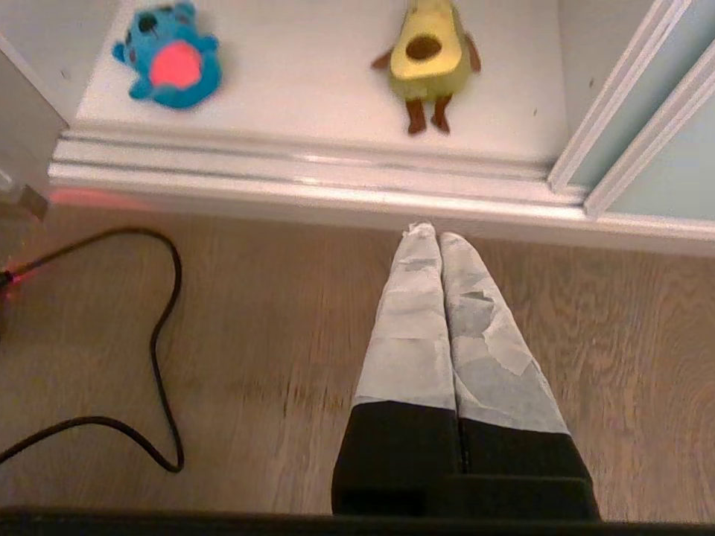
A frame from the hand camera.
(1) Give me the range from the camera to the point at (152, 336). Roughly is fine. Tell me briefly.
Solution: About 71 cm.
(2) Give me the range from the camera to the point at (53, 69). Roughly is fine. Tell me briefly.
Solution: About 71 cm.
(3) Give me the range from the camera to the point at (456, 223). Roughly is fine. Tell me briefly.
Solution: About 71 cm.
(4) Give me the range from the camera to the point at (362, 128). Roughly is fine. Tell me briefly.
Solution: About 74 cm.
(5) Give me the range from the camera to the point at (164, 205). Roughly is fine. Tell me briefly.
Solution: About 77 cm.
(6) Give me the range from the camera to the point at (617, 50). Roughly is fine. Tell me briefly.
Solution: About 56 cm.
